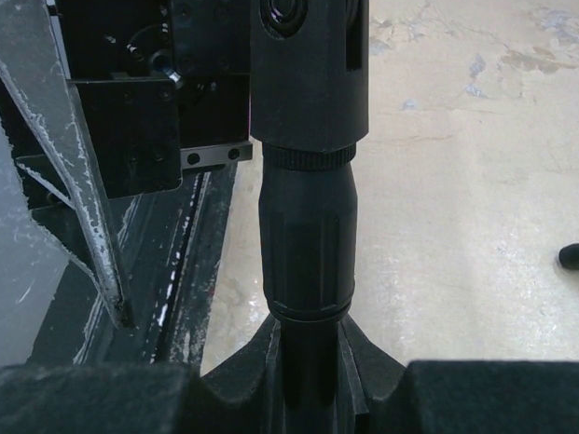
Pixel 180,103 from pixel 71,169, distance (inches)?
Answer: 2.8 inches.
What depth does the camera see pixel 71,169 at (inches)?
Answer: 4.7 inches.
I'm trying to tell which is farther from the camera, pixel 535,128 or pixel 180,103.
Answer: Pixel 535,128.
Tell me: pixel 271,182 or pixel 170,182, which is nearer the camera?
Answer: Pixel 271,182.
